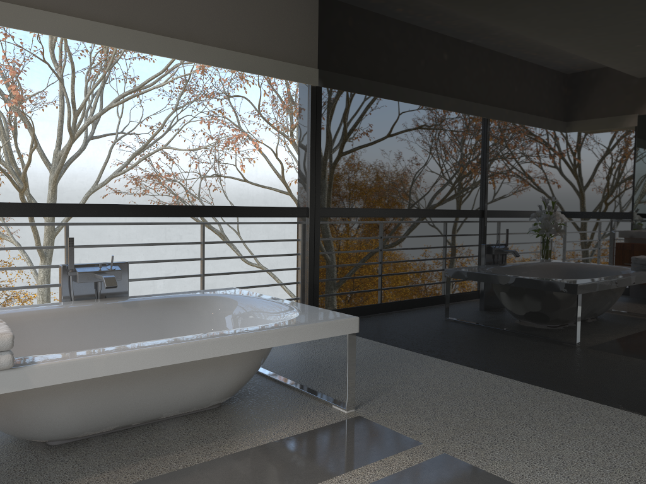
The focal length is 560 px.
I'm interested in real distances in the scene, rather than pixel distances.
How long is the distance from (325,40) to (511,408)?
3.44 meters

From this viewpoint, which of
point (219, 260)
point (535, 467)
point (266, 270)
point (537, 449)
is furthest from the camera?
point (266, 270)

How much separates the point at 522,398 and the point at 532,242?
0.94m

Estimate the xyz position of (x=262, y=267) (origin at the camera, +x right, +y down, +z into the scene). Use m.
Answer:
(-2.21, 1.14, 20.52)

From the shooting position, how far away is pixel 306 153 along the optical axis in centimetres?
963

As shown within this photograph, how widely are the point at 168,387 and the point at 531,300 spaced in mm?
2206

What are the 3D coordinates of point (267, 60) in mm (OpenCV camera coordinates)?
(-465, -1482, 4716)

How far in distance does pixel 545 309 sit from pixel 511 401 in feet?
2.02

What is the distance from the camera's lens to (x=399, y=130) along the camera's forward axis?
4.30 m

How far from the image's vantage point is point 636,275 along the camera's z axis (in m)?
2.98

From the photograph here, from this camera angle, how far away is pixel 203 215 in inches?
176

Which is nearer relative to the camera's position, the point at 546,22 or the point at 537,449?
the point at 537,449

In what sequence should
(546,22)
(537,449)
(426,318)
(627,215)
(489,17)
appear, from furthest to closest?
1. (426,318)
2. (489,17)
3. (546,22)
4. (627,215)
5. (537,449)

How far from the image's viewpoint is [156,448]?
2481 millimetres

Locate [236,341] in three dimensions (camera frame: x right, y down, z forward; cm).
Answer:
(-39, 47, 249)

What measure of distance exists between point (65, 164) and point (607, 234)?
16121mm

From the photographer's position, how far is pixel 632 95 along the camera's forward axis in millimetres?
2980

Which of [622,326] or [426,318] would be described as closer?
[622,326]

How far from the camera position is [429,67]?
13.3 feet

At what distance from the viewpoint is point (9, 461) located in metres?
2.33

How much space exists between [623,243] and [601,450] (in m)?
1.12

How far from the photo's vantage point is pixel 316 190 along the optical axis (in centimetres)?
512

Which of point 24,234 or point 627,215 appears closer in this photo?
point 627,215
